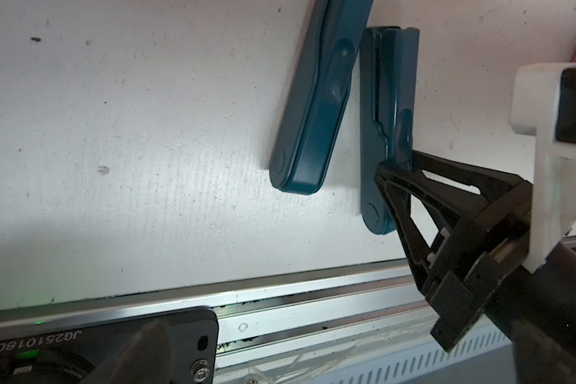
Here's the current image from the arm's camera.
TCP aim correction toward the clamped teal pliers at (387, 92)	right: 3 centimetres / up: 1 centimetre
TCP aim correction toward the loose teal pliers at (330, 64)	left: 0 centimetres / up: 4 centimetres
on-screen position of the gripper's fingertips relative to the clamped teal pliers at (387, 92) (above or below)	below
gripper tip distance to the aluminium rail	18 centimetres
